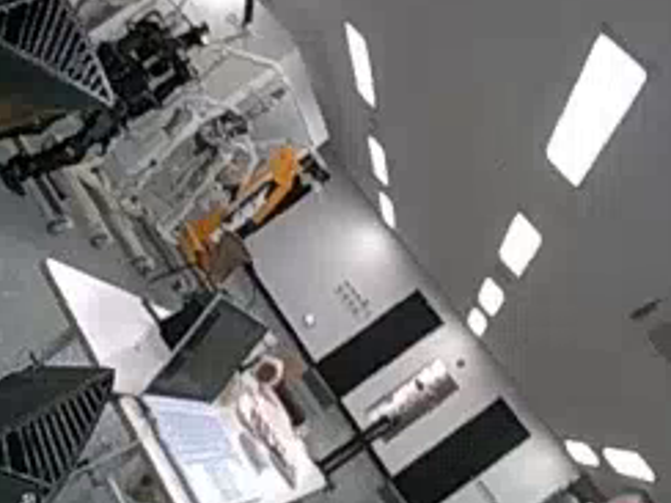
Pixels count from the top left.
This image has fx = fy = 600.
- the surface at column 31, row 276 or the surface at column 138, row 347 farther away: The surface at column 31, row 276
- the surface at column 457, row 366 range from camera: 30 ft
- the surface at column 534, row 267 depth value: 18 ft
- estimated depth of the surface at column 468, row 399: 30 ft
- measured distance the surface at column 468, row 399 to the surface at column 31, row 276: 25 ft
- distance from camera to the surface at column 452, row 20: 13 ft
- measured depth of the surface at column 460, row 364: 30 ft
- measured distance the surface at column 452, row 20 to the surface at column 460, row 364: 21 ft
